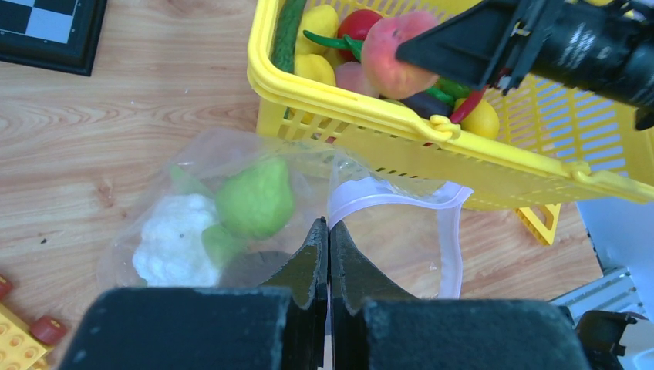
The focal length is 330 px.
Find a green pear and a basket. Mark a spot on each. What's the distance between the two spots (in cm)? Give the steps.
Green pear: pixel (255, 200), depth ≈ 31.1 cm
Basket: pixel (559, 165), depth ≈ 29.5 cm
Offset in the image plane ≈ 27.6 cm
Depth offset = 31.1 − 29.5 = 1.6 cm
Straight-line distance = √(offset in the image plane² + depth offset²) = √(27.6² + 1.6²) = 27.6 cm
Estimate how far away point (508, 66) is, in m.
0.256
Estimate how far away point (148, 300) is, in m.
0.033
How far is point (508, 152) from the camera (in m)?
0.275
